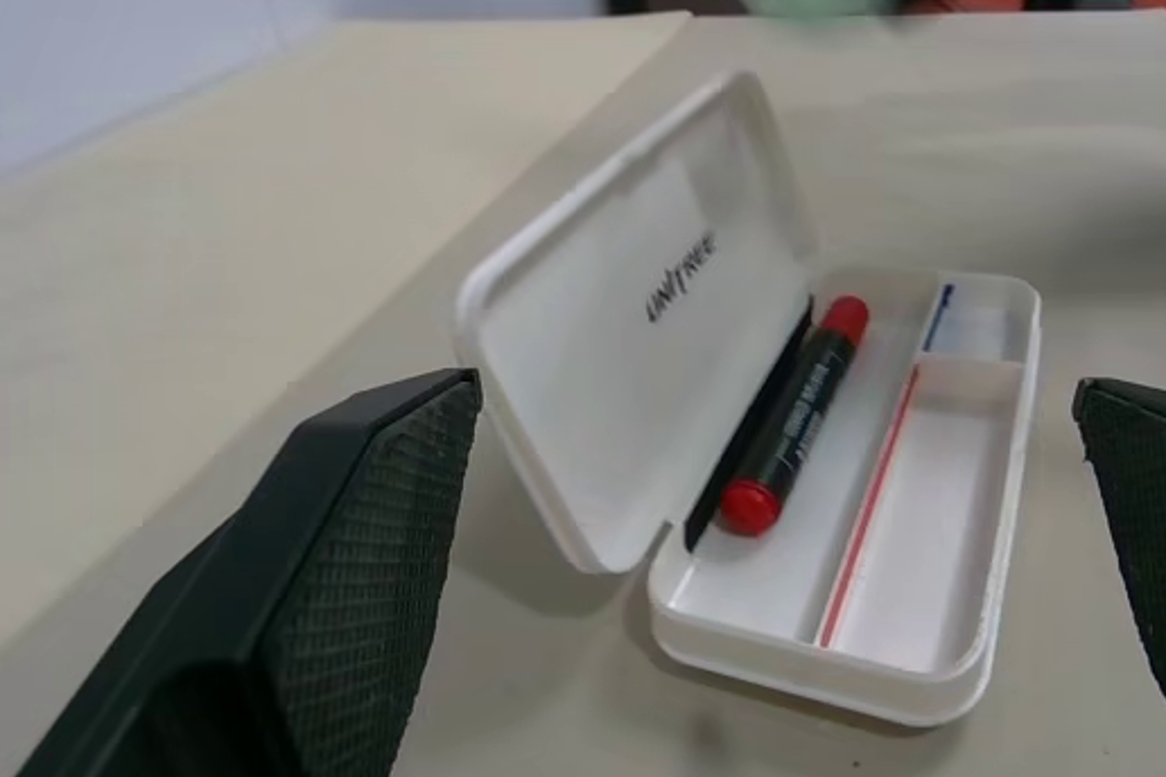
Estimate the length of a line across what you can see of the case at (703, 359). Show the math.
Actual size ~ 14.0 cm
Opposite edges: (528, 226), (1003, 587)
Apparent size = sqrt((1003 - 528)**2 + (587 - 226)**2) = 597 px
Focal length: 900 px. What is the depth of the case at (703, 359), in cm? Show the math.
Distance = focal length * actual size / apparent size = 900 * 14.0 / 597 = 21.1 cm
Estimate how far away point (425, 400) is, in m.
0.090
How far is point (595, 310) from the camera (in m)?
0.218
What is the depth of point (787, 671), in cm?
20.4
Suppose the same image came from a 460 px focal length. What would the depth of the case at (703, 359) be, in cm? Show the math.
Distance = focal length * actual size / apparent size = 460 * 14.0 / 597 = 10.8 cm
